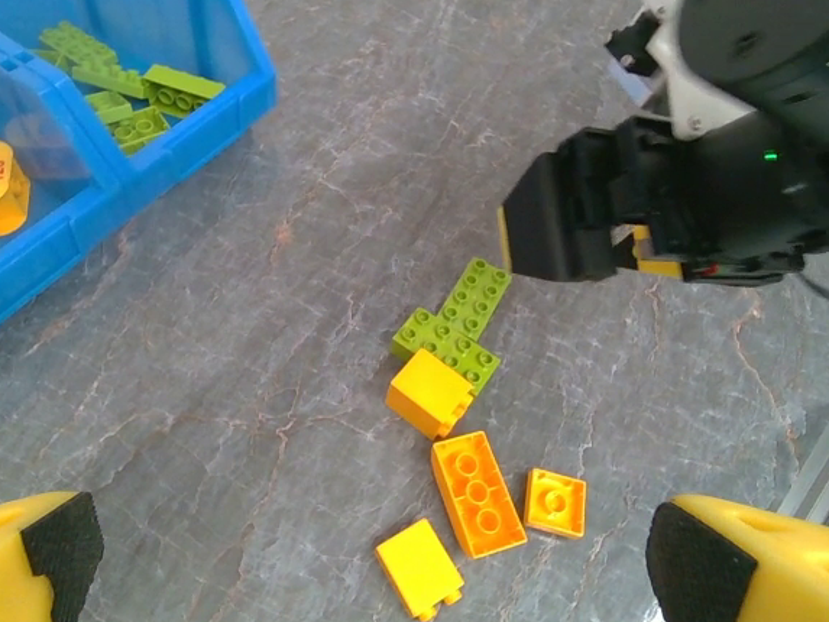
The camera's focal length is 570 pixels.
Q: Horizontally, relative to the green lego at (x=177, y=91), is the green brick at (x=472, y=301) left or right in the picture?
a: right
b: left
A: a
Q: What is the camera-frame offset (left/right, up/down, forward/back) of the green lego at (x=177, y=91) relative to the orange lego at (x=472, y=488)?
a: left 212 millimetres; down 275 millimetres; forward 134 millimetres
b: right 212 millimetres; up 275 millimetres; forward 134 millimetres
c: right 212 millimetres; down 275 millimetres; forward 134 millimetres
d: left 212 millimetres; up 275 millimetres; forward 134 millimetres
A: d
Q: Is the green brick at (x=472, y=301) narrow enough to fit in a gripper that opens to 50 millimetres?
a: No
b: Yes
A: b
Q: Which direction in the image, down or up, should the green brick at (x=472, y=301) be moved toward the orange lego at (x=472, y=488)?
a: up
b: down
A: b
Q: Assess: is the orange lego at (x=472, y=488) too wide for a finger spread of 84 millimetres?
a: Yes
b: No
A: b
